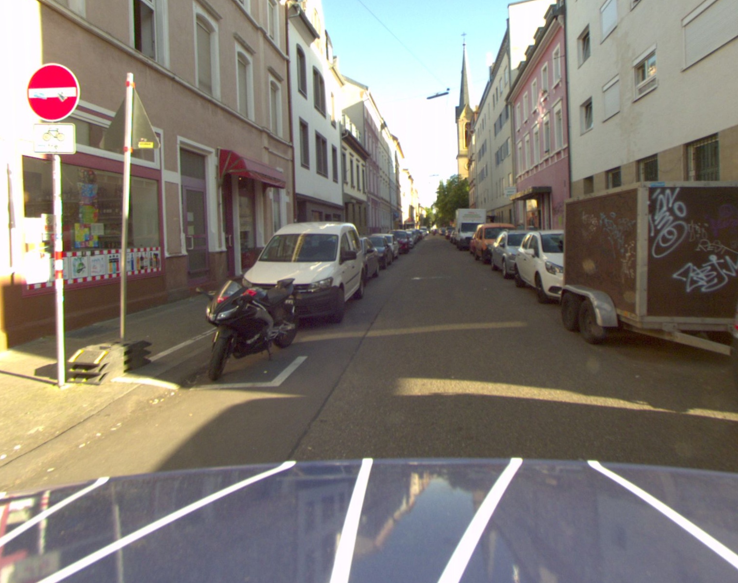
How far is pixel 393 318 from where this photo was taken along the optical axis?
917 cm

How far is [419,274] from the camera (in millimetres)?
17696

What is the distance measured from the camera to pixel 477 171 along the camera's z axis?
58.3m

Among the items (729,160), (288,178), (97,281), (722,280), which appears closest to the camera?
(722,280)

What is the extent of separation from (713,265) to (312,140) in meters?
18.7

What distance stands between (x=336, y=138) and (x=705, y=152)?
1970cm

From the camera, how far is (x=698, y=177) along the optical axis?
1042 centimetres

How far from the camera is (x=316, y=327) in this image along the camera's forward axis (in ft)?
27.2

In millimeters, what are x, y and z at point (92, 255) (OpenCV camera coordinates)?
(-4731, -629, 7486)

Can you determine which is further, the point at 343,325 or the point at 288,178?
the point at 288,178

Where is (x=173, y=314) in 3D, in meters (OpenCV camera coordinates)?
(-4.03, 0.45, 9.17)

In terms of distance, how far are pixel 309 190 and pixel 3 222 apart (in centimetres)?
1512

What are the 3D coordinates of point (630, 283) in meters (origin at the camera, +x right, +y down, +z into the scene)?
(3.00, -0.10, 5.09)

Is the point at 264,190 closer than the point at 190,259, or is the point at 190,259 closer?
the point at 190,259

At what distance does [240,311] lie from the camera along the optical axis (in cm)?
500

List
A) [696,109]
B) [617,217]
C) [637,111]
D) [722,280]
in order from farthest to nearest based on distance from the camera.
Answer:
[637,111], [696,109], [617,217], [722,280]

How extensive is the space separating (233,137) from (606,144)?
41.5 ft

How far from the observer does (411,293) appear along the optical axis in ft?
41.0

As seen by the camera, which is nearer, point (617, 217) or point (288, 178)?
point (617, 217)

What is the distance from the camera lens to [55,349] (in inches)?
260

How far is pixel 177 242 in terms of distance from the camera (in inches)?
391

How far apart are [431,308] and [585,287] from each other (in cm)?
400

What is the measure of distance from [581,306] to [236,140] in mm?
10703
